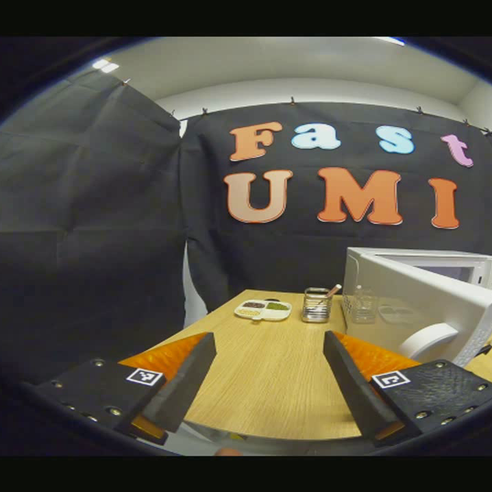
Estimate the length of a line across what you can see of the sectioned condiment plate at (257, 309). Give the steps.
Real size ≈ 16.3 cm
Opposite edges: (236, 308), (290, 312)
Apparent size = √((290 - 236)² + (312 - 308)²) = 54 px
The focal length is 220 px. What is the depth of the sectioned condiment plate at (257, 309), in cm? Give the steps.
Depth = focal length × real size / apparent size = 220 × 16.3 / 54 = 66.4 cm
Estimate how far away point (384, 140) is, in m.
0.81
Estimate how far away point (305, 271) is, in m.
0.96
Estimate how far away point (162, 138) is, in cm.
93.2
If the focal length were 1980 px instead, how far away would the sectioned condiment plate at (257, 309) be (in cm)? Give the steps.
Depth = focal length × real size / apparent size = 1980 × 16.3 / 54 = 597.7 cm
